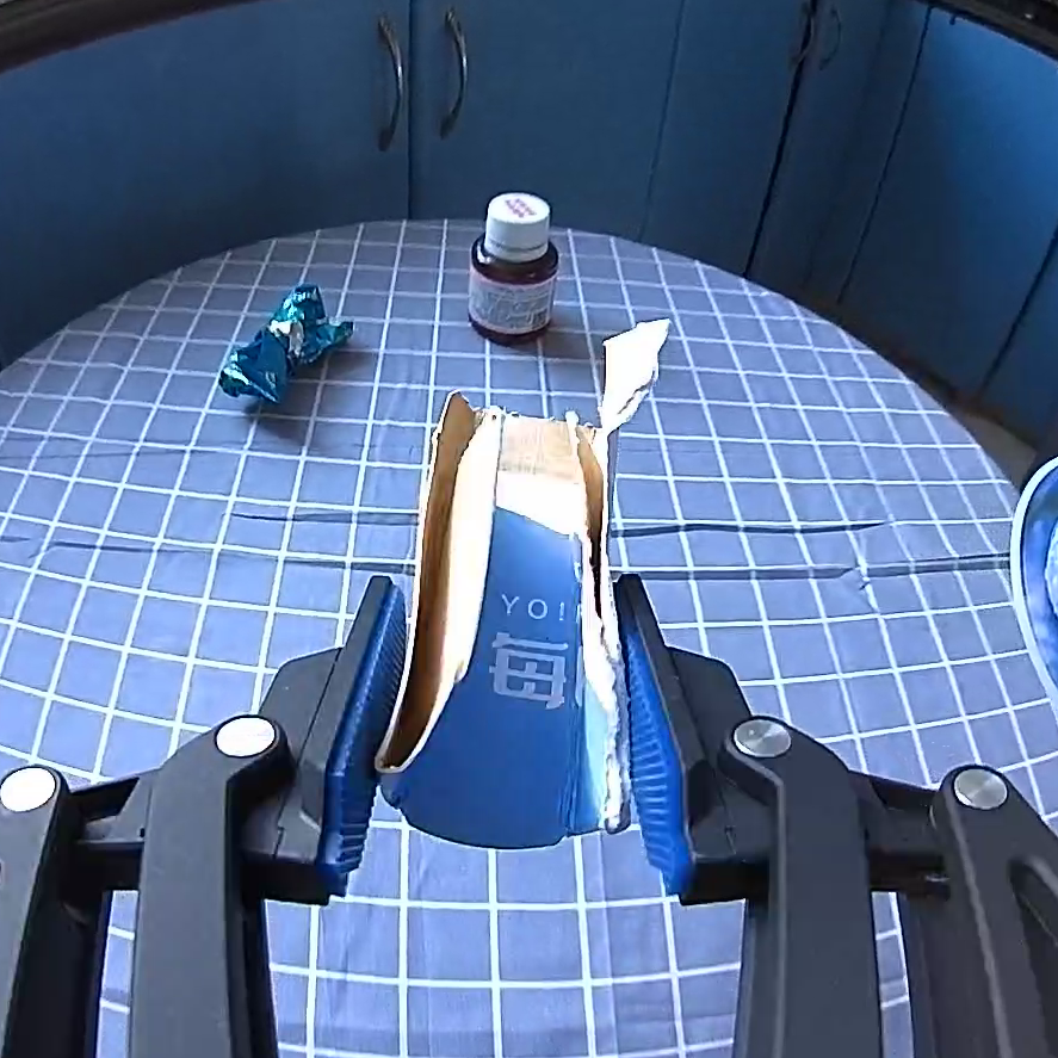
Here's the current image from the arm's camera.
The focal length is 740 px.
* **the small brown bottle at <517, 261> major axis length:** 3.0 inches.
* **the small brown bottle at <517, 261> width:** 1.7 inches.
* **farther of the blue wrapper at <298, 336> and the torn blue carton at <503, 746>:** The blue wrapper.
* **the small brown bottle at <517, 261> camera range:** 13.9 inches.
